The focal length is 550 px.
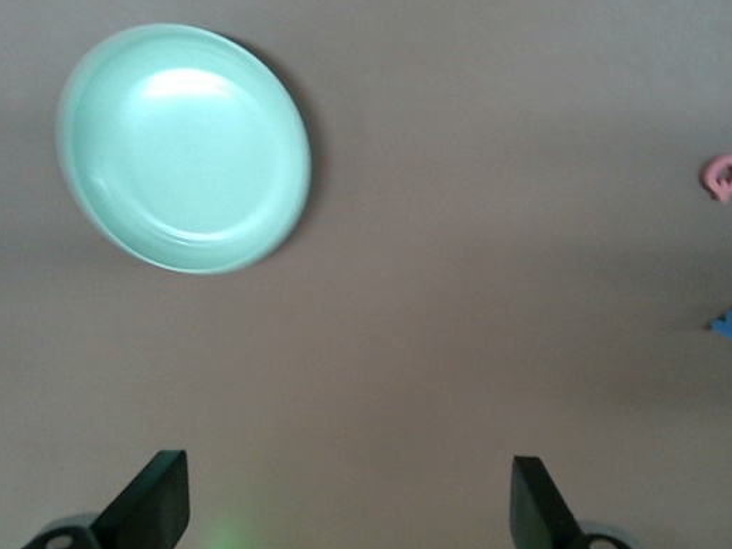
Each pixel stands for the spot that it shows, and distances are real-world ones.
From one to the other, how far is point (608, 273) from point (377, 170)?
0.232 m

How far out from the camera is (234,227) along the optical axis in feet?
1.613

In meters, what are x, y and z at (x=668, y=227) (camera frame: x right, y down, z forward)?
(0.271, -0.043, 0.480)

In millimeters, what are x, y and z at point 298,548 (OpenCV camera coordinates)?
(-78, 313, 627)

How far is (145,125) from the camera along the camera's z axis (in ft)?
1.527

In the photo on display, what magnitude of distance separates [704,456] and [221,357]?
0.512 metres

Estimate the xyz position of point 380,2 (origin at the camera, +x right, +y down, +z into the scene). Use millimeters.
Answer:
(11, -214, 428)

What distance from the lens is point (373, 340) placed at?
53.1 centimetres

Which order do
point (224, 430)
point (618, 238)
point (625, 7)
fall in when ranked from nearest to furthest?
point (625, 7), point (618, 238), point (224, 430)

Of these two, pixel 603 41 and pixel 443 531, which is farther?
pixel 443 531

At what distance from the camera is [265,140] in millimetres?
465

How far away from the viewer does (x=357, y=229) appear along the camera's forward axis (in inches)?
19.40

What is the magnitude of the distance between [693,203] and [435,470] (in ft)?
1.193

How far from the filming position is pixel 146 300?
52.7 cm

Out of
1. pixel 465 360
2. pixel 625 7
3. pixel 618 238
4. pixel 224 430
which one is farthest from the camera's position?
pixel 224 430

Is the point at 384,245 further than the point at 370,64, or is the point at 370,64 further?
the point at 384,245

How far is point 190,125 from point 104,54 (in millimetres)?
86

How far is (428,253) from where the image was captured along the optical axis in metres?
0.498

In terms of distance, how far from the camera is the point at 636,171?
0.464 m

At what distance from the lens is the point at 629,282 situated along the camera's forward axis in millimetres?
499

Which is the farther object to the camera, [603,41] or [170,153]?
[170,153]

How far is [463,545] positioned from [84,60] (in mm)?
613

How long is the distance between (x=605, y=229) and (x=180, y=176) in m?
0.377
